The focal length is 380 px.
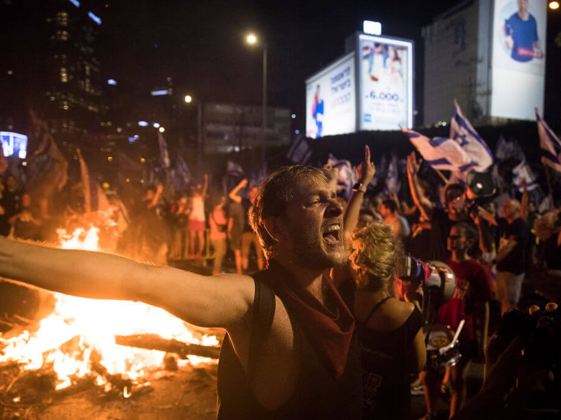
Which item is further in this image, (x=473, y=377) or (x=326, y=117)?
(x=326, y=117)

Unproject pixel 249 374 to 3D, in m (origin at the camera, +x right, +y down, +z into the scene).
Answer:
(-0.12, 0.66, 1.51)

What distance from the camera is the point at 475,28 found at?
3152cm

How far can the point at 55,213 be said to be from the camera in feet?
32.2

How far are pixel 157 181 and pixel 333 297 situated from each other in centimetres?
2891

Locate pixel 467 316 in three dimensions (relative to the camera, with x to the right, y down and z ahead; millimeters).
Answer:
(2194, 1255, 4326)

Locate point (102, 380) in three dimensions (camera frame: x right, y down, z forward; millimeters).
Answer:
(-2158, 2072, 4647)

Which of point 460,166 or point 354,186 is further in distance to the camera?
point 460,166

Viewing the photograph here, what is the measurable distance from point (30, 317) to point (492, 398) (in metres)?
7.04

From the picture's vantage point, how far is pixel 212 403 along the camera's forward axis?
4.33 metres

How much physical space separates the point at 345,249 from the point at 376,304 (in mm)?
1032

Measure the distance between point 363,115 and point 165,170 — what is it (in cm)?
1682

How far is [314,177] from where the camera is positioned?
195 centimetres

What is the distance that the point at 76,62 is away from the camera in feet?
167

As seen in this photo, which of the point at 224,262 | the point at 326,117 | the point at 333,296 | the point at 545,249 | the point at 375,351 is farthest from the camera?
the point at 326,117

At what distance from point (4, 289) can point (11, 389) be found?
4068 mm

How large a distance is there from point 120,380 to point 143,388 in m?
0.30

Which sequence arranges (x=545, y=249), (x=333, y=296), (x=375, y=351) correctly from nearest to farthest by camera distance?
1. (x=333, y=296)
2. (x=375, y=351)
3. (x=545, y=249)

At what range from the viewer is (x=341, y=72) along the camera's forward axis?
3202cm

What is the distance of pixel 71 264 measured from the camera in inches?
47.0

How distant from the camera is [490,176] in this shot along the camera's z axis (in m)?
6.89

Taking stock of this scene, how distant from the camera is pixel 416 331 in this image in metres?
2.78

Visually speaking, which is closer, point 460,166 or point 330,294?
point 330,294
